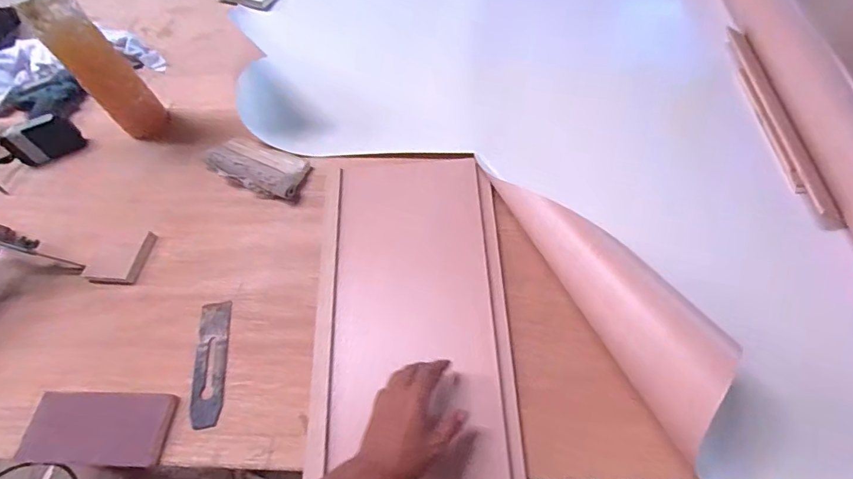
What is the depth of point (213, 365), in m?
0.661
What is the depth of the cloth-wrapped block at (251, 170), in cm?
83.2
